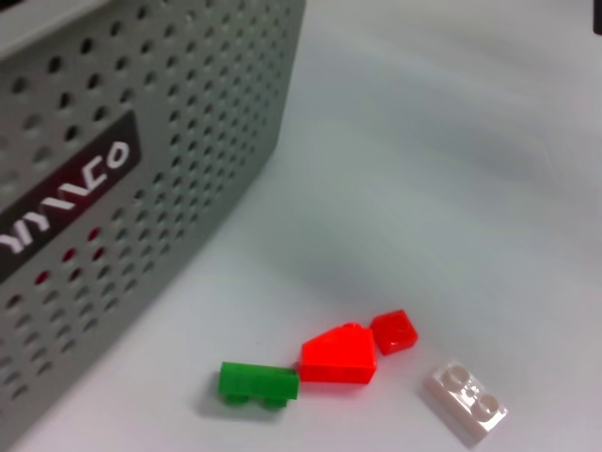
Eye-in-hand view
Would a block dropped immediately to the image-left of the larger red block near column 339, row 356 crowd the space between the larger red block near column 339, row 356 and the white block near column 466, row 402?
no

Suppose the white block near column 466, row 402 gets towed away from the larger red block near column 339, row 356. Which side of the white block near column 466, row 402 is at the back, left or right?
left

